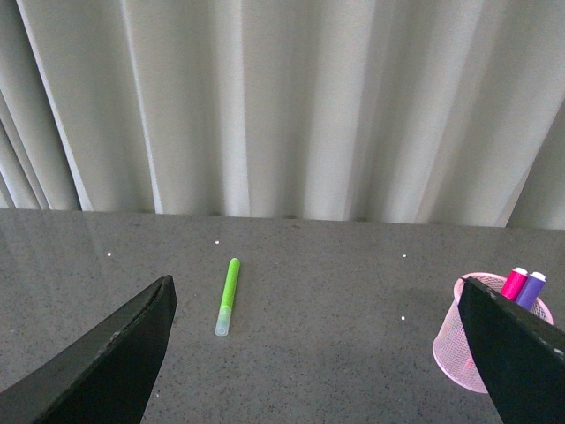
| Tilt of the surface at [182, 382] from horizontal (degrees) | 0 deg |
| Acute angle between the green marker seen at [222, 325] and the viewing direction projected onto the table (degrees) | 0 deg |
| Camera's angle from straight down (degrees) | 59 deg |
